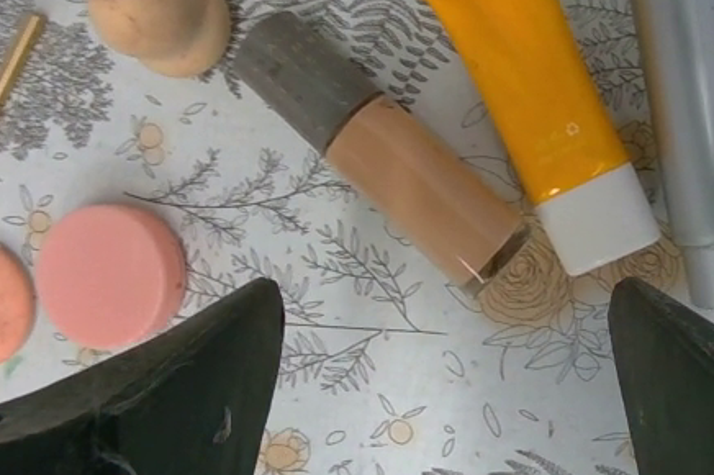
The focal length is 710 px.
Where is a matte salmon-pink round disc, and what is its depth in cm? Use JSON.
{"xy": [112, 262], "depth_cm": 26.3}
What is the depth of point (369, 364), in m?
0.266
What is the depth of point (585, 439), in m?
0.253
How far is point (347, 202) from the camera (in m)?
0.264
